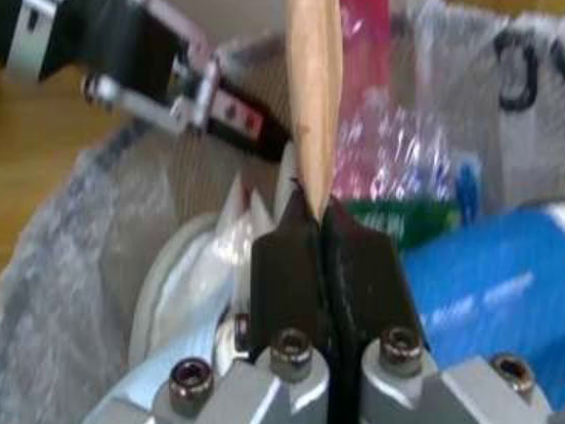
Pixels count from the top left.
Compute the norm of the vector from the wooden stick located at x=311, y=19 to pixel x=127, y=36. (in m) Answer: 0.082 meters
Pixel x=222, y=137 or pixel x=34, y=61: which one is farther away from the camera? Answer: pixel x=222, y=137
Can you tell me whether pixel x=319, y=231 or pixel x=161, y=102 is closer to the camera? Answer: pixel x=319, y=231
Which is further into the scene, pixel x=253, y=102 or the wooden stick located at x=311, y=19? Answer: pixel x=253, y=102
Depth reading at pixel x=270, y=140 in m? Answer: 0.239 meters
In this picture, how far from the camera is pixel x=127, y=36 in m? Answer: 0.185 meters
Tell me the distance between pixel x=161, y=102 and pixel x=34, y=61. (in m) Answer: 0.048 meters
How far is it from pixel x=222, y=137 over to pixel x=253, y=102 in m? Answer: 0.019 meters
